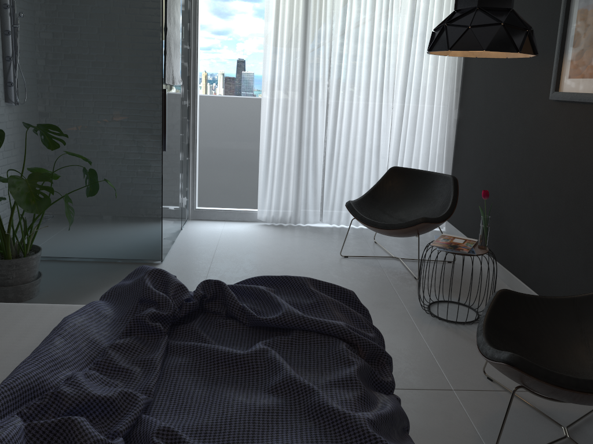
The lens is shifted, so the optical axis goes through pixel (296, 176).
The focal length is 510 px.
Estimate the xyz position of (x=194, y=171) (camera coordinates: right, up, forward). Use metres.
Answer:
(-0.97, 0.04, 4.87)

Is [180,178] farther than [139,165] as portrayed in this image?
Yes

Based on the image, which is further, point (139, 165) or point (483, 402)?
point (139, 165)

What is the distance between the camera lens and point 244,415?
1294 mm

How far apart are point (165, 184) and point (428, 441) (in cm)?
251

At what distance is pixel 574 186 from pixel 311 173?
2.41 metres

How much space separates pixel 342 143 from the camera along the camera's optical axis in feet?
15.9

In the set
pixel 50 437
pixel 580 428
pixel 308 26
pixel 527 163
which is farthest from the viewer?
pixel 308 26

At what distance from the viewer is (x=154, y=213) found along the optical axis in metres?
3.70

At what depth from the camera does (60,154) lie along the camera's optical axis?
3592 mm

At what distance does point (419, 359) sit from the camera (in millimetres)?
2621

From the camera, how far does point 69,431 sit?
1.11m

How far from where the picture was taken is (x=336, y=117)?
4708 millimetres

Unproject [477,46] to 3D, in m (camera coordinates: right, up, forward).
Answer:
(0.93, 0.67, 2.63)

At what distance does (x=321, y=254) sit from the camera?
413 cm

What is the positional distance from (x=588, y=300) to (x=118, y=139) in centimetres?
298

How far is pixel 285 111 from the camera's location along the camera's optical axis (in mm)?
4692

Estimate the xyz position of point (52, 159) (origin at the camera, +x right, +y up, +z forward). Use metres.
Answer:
(-1.71, 0.12, 3.60)

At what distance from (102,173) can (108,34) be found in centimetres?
96

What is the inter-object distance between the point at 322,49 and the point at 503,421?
3.51 m

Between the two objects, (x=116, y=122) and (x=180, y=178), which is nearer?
(x=116, y=122)

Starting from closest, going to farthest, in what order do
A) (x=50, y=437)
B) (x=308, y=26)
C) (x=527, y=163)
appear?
1. (x=50, y=437)
2. (x=527, y=163)
3. (x=308, y=26)

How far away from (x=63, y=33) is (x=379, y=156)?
2.84 metres
